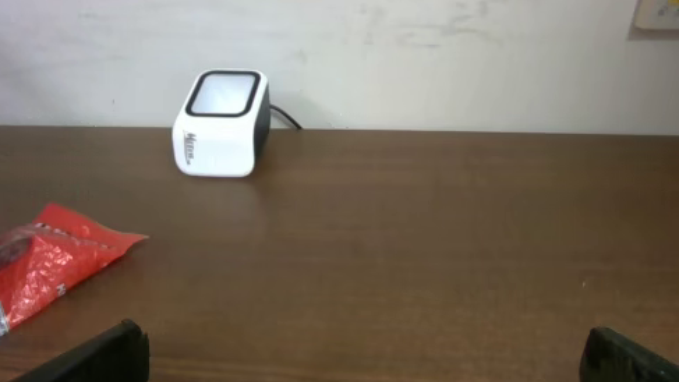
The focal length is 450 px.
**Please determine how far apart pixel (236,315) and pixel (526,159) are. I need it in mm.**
That's roughly 393 millimeters.

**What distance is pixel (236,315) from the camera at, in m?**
Around 0.334 meters.

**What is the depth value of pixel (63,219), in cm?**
The depth is 39.8 centimeters.

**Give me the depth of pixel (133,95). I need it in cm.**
About 63.3 centimeters.

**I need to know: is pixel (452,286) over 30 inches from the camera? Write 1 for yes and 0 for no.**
0

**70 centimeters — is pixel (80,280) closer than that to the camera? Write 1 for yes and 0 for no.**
1

